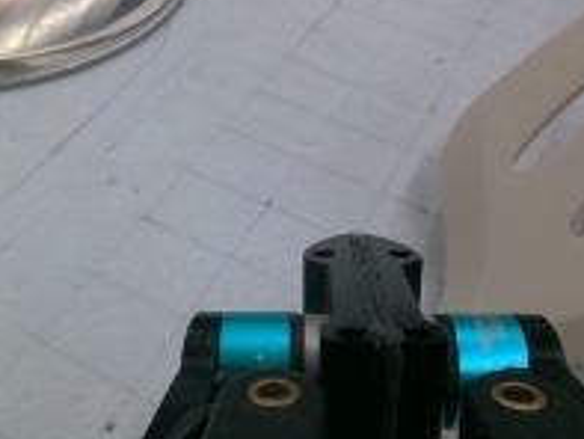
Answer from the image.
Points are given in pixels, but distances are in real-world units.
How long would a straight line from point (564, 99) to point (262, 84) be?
8.5 cm.

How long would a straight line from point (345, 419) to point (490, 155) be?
9.9 cm.

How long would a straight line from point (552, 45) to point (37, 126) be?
13.7 cm.

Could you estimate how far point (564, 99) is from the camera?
15.9 cm.

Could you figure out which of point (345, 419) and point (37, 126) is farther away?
Point (37, 126).

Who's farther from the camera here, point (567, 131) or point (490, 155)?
Point (567, 131).

